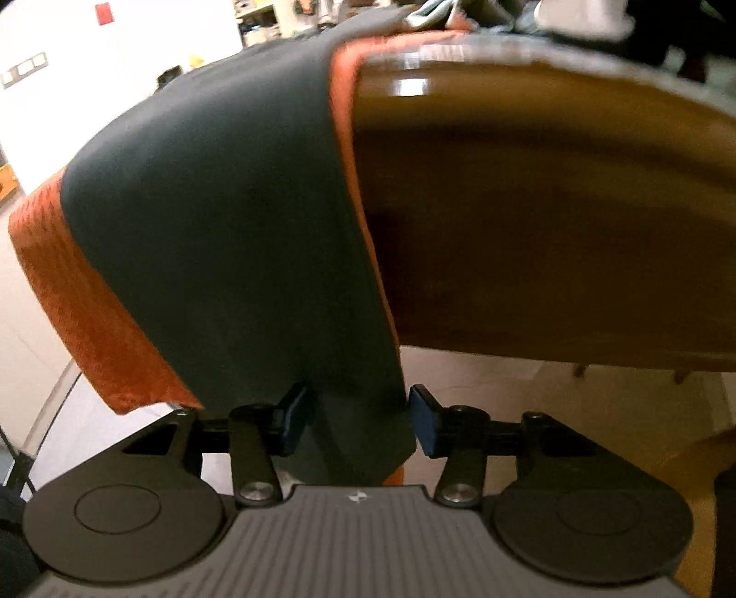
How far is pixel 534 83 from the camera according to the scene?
0.076m

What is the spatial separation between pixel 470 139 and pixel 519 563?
0.342 ft

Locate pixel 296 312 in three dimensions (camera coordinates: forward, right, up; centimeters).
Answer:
(13.5, -2.6, 0.0)

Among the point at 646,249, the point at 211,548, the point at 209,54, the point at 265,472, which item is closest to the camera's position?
the point at 211,548

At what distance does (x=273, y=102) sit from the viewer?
0.099 m

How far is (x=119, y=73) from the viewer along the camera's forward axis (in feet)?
6.561

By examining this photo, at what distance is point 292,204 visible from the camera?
11.3 cm

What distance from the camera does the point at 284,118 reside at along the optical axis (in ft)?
0.326

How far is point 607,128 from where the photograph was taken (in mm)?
72

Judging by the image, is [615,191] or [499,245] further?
[499,245]

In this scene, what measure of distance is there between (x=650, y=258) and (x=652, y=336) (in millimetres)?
54

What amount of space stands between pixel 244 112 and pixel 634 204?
0.139m

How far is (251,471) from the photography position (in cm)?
6.4

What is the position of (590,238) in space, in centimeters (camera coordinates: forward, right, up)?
(9.9, 8.0, 2.6)

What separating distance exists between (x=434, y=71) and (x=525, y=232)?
0.201 ft

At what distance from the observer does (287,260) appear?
125mm

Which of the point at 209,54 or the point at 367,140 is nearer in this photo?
the point at 367,140

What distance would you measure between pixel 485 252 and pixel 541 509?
9.0cm

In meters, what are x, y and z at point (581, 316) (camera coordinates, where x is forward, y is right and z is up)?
(0.126, 0.095, -0.002)

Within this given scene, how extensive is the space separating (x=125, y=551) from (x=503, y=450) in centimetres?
8.9

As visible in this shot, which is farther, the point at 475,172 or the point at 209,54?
the point at 209,54

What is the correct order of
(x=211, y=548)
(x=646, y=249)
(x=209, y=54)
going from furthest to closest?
1. (x=209, y=54)
2. (x=646, y=249)
3. (x=211, y=548)

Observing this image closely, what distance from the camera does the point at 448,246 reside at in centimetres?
11.9
